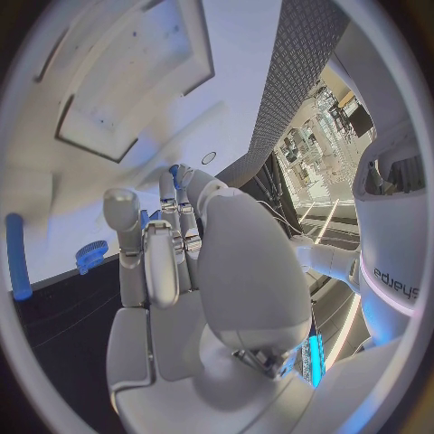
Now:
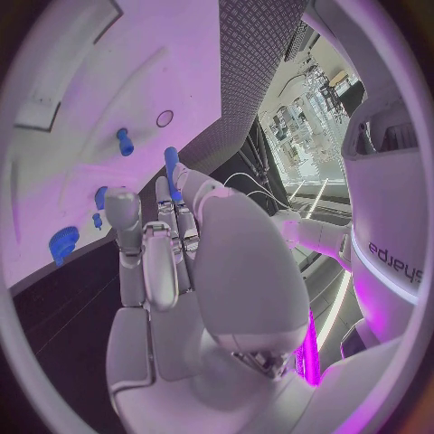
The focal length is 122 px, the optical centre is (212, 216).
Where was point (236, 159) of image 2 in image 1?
[251, 184]
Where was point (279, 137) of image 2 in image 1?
[290, 159]
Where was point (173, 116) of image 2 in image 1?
[215, 156]
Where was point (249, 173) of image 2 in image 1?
[263, 198]
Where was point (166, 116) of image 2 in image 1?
[210, 156]
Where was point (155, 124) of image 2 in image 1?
[200, 162]
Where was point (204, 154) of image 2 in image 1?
[227, 181]
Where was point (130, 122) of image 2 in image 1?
[182, 159]
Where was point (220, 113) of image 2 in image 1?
[247, 149]
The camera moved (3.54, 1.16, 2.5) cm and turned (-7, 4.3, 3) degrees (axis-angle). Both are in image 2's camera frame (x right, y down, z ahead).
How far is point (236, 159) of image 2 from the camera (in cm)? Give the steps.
Match in image 1: (251, 184)
Lens distortion: too large to triangulate
Depth ≈ 66.5 cm
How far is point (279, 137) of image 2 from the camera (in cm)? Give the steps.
Match in image 1: (290, 159)
Lens distortion: too large to triangulate
Depth ≈ 298.7 cm
